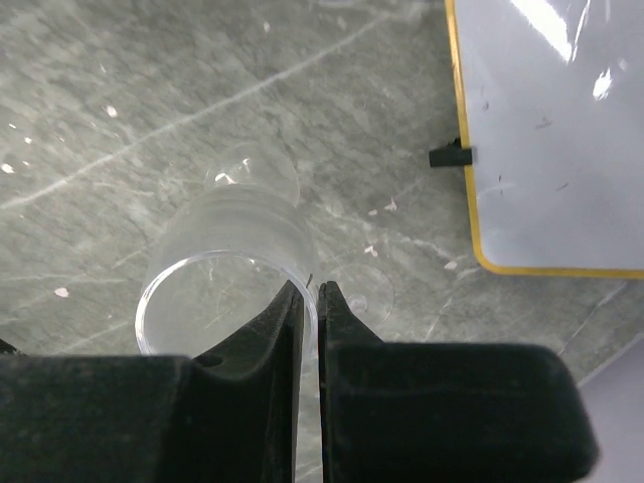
est. distance point (51, 141) to point (361, 153) (metres) ... 0.236
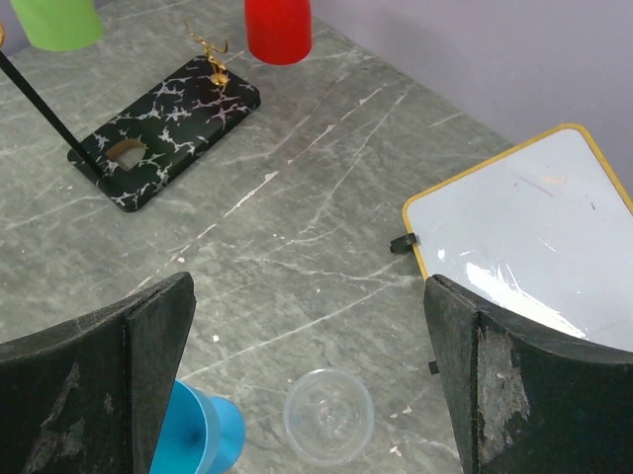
est. distance point (228, 336) to point (577, 18) (metres) ... 0.510
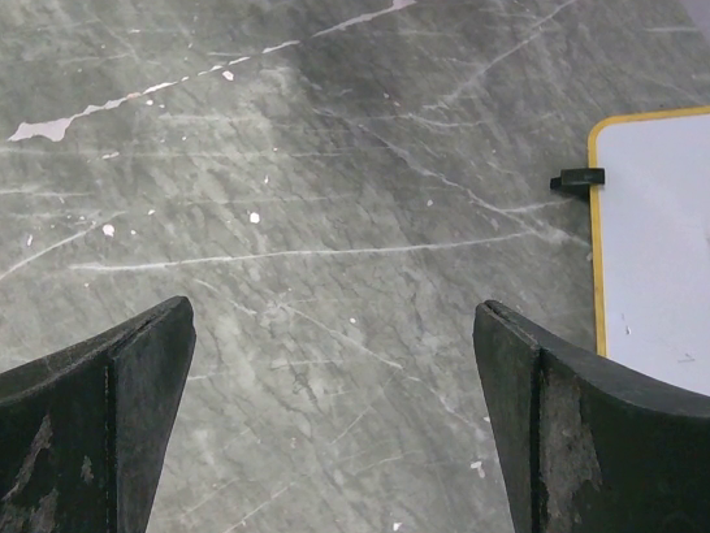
est. distance point (98, 342) to point (419, 116) (metres) ... 0.342
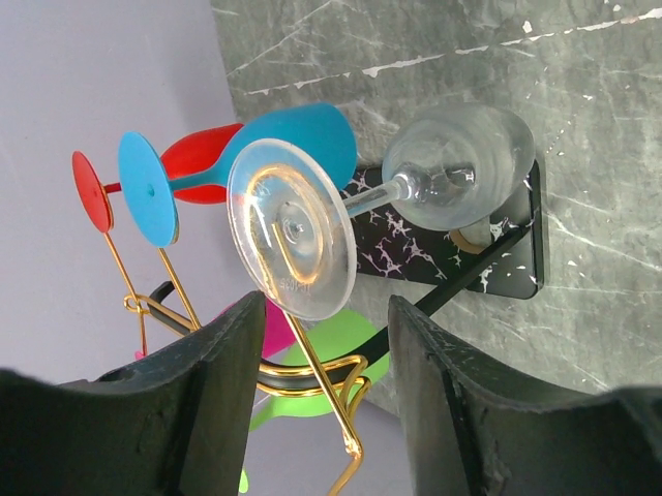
est. distance point (560, 124) to point (175, 68) (metres) ... 0.499
